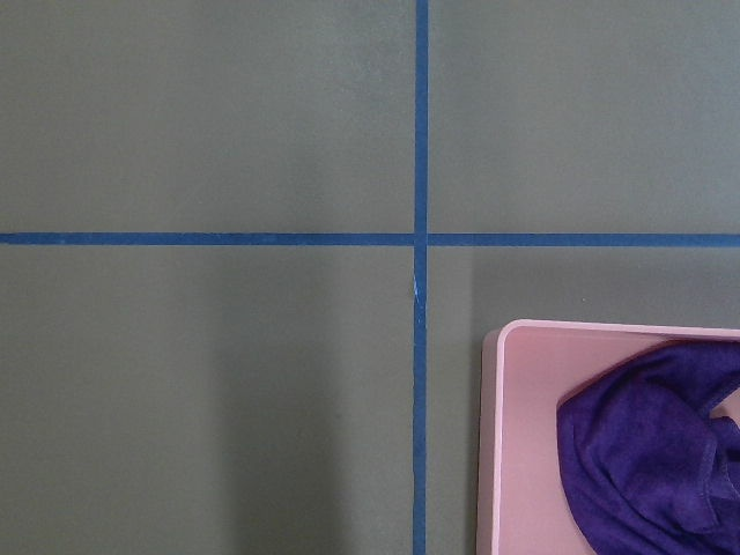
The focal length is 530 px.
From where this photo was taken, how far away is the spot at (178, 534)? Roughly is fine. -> approximately 417 mm
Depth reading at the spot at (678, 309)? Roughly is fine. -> approximately 415 mm
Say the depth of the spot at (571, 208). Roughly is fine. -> approximately 422 mm
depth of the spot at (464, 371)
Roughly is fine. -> approximately 418 mm
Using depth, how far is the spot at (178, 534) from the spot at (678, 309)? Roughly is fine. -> approximately 427 mm
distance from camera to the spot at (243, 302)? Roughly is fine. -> approximately 427 mm
